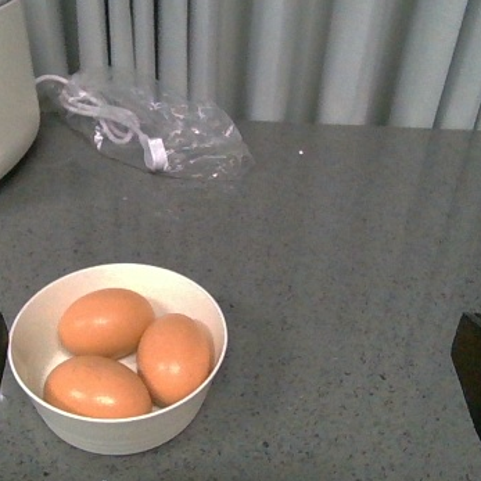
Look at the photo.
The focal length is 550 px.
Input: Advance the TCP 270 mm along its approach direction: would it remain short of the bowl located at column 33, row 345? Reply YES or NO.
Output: NO
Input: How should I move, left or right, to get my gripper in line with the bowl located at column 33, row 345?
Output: left
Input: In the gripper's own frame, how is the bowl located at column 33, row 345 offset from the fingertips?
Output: left 90 mm, down 161 mm and forward 158 mm
